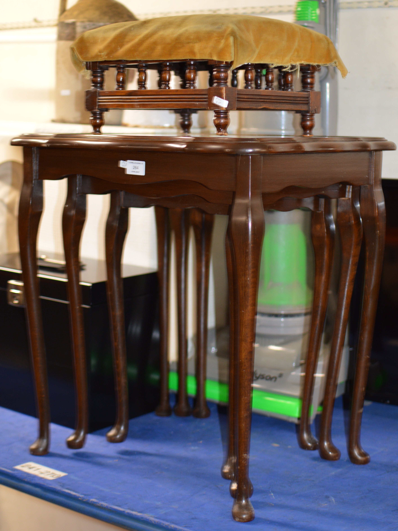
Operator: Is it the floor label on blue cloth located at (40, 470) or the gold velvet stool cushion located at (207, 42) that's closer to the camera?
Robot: The gold velvet stool cushion.
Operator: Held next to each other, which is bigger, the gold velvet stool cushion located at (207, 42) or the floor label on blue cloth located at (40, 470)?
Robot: The gold velvet stool cushion.
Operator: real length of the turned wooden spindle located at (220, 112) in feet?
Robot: 0.3 ft.
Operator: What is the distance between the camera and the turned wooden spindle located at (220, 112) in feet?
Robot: 4.3 ft.
